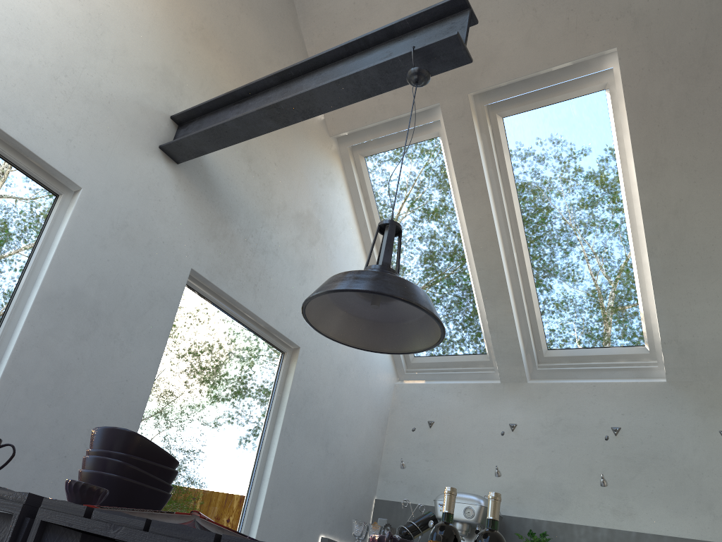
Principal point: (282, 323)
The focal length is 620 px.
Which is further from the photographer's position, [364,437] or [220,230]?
[364,437]

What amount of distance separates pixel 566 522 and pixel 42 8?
3.76 meters

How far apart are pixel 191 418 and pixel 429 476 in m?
1.87

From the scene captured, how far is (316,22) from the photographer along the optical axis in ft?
13.3

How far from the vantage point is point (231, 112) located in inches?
115

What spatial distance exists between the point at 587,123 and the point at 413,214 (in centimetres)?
122

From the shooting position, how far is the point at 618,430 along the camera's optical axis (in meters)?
3.64

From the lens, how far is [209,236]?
10.8 ft

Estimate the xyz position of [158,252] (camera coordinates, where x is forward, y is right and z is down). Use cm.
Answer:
(302, -62, -35)

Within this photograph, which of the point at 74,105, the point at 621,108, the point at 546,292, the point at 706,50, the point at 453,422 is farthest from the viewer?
the point at 453,422

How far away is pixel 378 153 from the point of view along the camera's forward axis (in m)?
4.31

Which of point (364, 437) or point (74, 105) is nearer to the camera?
point (74, 105)

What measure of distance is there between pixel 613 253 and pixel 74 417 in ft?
10.4

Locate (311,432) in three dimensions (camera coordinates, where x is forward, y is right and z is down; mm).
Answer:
(3876, 164, 682)

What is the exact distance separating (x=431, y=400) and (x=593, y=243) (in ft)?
4.97

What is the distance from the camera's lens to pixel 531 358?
13.5ft

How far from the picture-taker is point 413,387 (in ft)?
15.2

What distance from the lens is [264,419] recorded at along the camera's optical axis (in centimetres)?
365

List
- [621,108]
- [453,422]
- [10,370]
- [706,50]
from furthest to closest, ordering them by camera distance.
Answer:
[453,422]
[621,108]
[706,50]
[10,370]

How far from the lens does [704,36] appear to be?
116 inches

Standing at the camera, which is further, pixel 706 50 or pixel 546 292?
pixel 546 292

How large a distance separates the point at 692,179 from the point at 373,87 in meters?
1.94

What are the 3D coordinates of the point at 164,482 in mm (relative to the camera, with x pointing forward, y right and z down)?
(1461, -289, 376)
